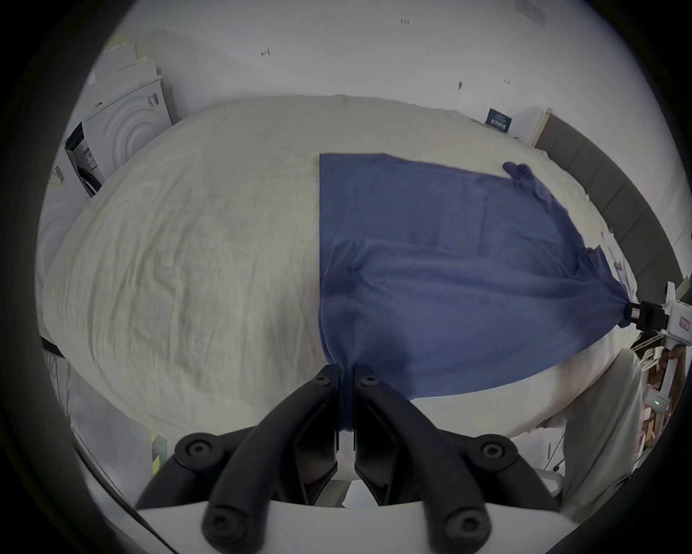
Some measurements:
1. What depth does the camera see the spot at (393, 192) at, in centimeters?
Roughly 26 centimeters.
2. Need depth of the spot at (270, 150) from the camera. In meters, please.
I'd say 0.31 meters.
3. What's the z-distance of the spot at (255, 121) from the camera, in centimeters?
Its depth is about 42 centimeters.
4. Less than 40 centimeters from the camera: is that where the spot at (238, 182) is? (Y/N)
Y
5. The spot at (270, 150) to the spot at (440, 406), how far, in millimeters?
Roughly 444 millimeters.
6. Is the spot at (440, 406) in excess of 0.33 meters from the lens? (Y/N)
N
